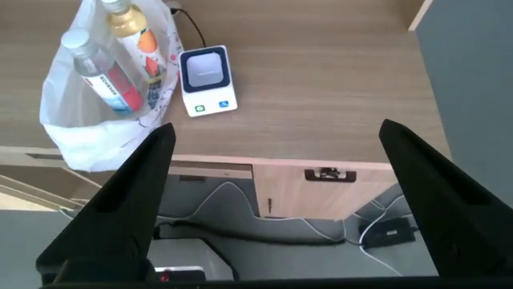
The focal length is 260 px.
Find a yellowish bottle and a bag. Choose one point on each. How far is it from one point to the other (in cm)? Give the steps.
Yellowish bottle: at (127, 21), depth ≈ 42.5 cm
Bag: at (97, 136), depth ≈ 38.6 cm
Offset in the image plane ≈ 19.0 cm
Depth offset = 42.5 - 38.6 = 3.9 cm
Total distance = √(offset in the image plane² + depth offset²) = √(19.0² + 3.9²) = 19.4 cm
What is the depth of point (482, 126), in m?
1.301
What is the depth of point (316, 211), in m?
0.860
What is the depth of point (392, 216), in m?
1.070
